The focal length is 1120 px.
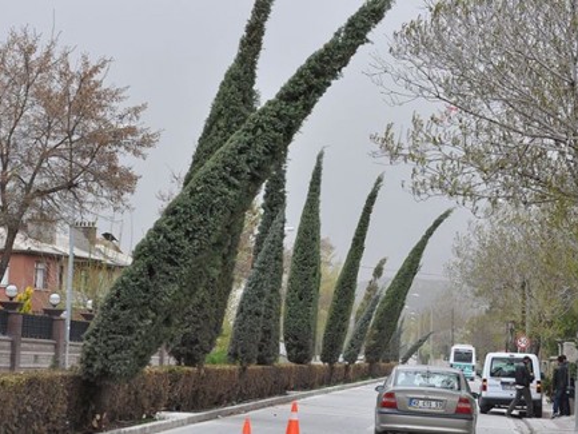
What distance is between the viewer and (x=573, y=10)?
53.5 ft

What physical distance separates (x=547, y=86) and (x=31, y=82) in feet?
62.3

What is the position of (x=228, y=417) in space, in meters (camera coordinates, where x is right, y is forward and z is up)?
(-1.35, 25.11, -4.49)

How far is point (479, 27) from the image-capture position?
16.9m

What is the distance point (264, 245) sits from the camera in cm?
3209

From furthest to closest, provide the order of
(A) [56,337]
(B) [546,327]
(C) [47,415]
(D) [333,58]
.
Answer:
1. (B) [546,327]
2. (A) [56,337]
3. (D) [333,58]
4. (C) [47,415]

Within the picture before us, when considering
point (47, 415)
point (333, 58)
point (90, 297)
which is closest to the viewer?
point (47, 415)

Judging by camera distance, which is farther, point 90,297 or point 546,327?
point 90,297

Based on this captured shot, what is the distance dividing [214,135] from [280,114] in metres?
5.06

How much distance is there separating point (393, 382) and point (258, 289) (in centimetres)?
1132

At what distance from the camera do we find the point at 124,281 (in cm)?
1717

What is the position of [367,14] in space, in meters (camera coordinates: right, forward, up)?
(1.33, 18.95, 3.42)

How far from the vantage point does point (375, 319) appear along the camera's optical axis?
61207mm

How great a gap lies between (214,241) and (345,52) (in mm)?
3913

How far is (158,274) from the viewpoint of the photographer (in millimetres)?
17328

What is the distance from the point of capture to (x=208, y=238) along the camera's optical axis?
703 inches

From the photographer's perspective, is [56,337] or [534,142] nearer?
[534,142]

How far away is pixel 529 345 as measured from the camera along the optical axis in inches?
1951

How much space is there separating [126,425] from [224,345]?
110 feet

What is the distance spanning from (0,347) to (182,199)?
17.0 meters

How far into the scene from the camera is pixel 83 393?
17033mm

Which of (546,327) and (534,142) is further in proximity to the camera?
(546,327)

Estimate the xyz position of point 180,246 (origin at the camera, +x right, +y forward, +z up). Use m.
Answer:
(-1.70, 17.54, -0.46)
